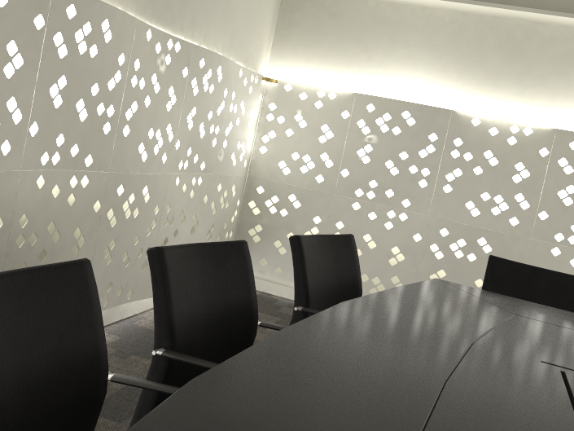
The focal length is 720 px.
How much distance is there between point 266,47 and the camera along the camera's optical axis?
15.4ft

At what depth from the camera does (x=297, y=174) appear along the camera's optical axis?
4.62 m

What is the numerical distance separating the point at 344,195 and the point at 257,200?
0.58 m

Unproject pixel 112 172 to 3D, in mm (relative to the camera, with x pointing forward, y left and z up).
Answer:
(3039, 741, 183)

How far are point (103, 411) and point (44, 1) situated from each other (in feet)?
4.62

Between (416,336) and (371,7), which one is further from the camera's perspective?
(371,7)

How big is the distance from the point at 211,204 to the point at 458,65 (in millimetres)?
1751

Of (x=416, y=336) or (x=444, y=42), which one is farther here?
(x=444, y=42)

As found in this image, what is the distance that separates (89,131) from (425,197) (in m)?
2.29

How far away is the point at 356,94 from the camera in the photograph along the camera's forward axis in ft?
14.8

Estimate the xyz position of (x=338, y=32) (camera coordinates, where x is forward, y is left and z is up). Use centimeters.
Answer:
(466, -33, 119)

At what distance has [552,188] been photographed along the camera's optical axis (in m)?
4.22

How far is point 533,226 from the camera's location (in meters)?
4.26

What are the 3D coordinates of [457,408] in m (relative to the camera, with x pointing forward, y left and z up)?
(1.27, -0.29, -0.33)

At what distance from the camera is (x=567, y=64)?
14.1 feet

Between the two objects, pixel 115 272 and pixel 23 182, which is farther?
pixel 115 272

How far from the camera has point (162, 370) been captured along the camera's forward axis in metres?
1.59

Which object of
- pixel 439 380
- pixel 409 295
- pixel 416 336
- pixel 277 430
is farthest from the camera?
pixel 409 295

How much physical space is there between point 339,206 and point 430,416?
134 inches

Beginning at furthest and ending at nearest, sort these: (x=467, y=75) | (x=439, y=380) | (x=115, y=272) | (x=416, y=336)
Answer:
(x=467, y=75)
(x=115, y=272)
(x=416, y=336)
(x=439, y=380)

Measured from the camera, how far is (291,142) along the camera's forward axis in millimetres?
4636

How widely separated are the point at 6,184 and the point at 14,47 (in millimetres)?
457

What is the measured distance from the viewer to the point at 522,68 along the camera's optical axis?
172 inches
